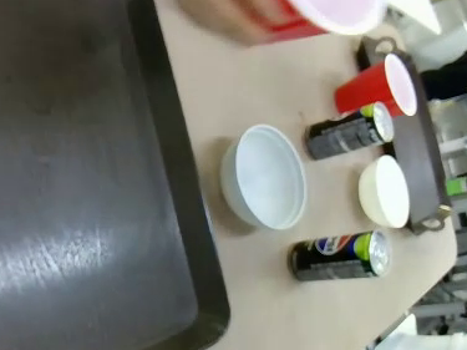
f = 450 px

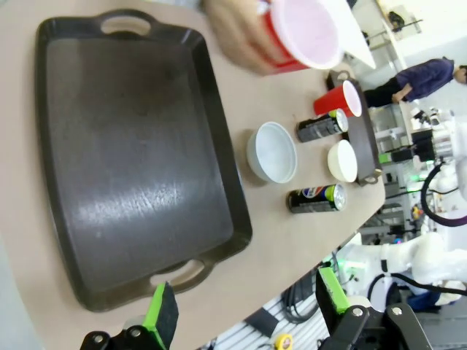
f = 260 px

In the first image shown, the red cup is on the right.
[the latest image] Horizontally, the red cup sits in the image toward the right.
